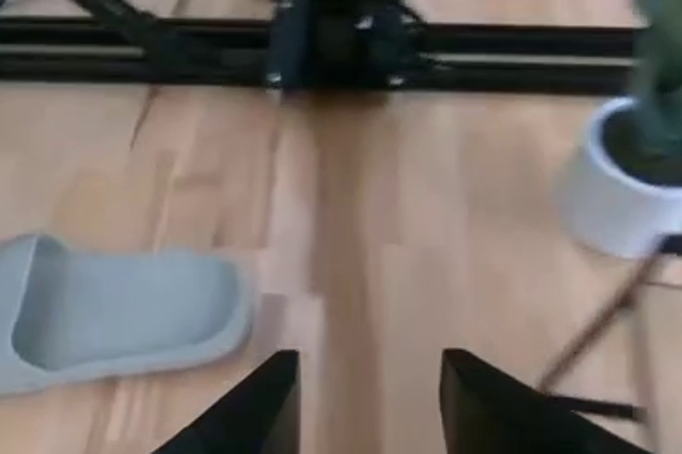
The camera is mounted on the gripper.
**Question:** How far is the white pot at (646,189) beyond where the jaws currently end, along the gripper axis, in inches? Leave out the unit.
**Answer:** 11.5

**Question:** Left or right of the claw is the white pot at (646,189)?
**Answer:** right

